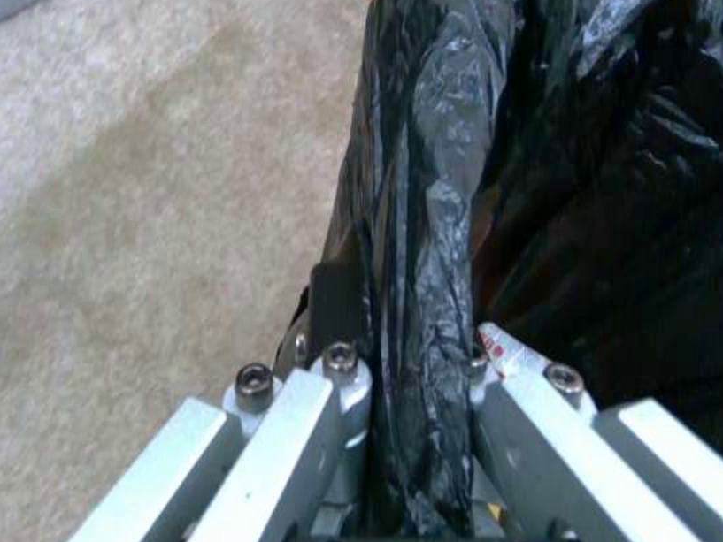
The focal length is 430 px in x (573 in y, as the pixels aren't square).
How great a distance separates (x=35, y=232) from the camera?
336 mm

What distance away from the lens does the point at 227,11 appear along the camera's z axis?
0.501 meters

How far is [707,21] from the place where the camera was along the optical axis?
15.1 centimetres

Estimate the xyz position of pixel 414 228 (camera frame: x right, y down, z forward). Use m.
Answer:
(0.012, -0.007, 0.097)

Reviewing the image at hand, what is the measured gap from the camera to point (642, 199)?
0.614 ft

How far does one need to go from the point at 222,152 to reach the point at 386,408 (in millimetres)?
395

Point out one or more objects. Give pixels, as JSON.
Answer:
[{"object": "trash bin", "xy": [585, 169]}]

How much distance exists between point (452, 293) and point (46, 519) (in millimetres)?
334

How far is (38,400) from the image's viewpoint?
1.002 ft

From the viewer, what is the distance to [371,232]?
11.0cm

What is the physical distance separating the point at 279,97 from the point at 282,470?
470 mm

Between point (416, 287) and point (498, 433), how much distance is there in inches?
1.10

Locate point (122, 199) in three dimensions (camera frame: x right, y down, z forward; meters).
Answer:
(-0.218, -0.049, 0.377)

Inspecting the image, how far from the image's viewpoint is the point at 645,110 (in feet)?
0.560

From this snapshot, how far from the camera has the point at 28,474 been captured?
291 millimetres

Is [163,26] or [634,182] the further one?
[163,26]

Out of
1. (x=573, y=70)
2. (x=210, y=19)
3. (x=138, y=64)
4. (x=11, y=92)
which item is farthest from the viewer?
(x=210, y=19)
